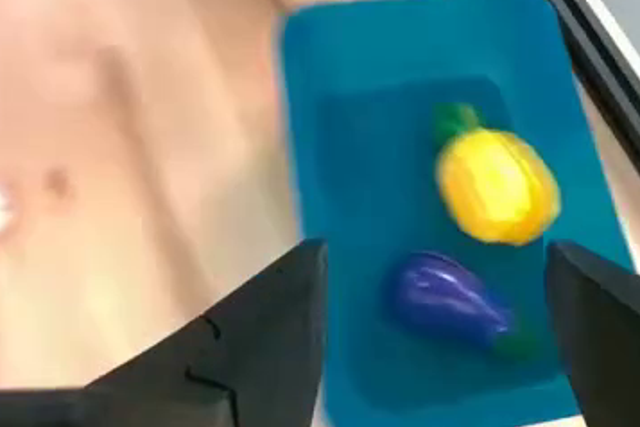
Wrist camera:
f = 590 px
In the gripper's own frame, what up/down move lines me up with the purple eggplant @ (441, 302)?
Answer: Down: 9.3 centimeters
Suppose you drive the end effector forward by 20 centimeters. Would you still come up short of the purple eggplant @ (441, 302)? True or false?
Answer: False
